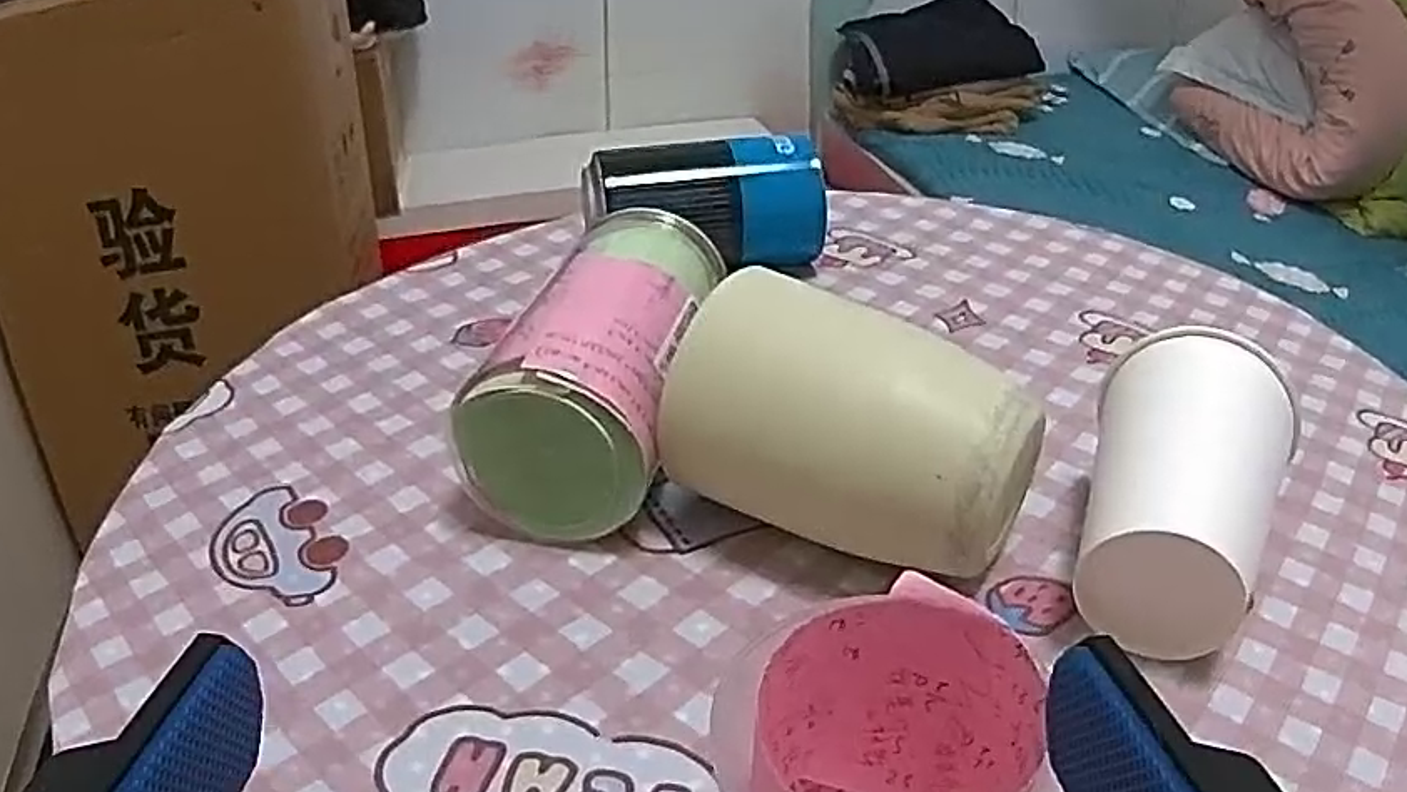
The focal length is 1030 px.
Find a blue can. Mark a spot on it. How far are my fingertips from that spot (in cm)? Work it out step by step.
Where the fingertips would meet: pixel (651, 626), depth ≈ 13.1 cm
Blue can: pixel (749, 191), depth ≈ 47.8 cm
Ahead = object depth − fingertip depth = 47.8 − 13.1 = 34.7 cm
Right of the fingertips ≈ 4.5 cm
Down from the fingertips ≈ -11.3 cm
Total distance = √(ahead² + right² + down²) = √(34.7² + 4.5² + (-11.3)²) = 36.8 cm
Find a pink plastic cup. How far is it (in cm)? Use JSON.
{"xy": [879, 734], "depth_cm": 22.1}
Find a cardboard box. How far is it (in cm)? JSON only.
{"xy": [154, 139], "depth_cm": 97.5}
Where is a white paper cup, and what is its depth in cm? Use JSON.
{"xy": [1195, 418], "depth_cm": 27.4}
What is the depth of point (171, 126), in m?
0.972
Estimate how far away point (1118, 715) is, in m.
0.092
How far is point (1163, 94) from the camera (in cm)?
162.8
